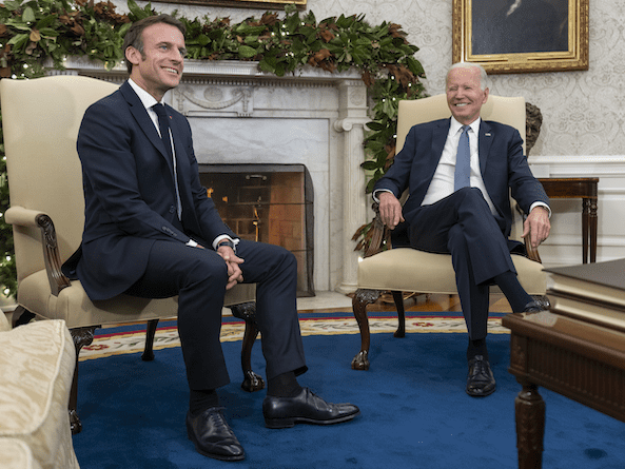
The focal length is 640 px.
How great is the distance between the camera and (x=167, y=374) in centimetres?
252

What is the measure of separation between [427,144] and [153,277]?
4.93 feet

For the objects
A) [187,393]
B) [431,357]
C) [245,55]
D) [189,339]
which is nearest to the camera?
[189,339]

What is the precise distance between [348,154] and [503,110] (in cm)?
139

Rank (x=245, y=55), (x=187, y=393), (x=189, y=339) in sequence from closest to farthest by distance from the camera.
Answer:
(x=189, y=339) → (x=187, y=393) → (x=245, y=55)

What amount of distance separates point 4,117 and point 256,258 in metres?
1.07

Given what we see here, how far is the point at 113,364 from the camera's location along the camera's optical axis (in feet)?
8.79

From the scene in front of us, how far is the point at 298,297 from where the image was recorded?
4.20 meters

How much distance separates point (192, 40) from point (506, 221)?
217cm

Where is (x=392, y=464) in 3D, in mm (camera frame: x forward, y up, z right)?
(1693, -604, 211)

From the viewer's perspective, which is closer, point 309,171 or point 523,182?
point 523,182

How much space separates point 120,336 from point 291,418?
1.49 meters

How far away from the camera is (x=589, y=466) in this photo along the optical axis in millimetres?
1649

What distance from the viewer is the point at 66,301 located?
192cm

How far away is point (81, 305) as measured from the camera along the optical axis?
1.93m

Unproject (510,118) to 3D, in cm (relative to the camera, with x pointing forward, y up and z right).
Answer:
(299, 54, 92)

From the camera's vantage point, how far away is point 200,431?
5.90ft

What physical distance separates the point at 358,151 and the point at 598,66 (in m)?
1.80

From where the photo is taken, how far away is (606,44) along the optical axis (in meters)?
4.42

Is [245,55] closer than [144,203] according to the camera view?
No

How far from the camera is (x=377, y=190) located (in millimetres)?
2769

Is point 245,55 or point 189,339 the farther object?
point 245,55

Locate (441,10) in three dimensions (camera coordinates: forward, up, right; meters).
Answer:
(4.45, 1.55, 0.89)
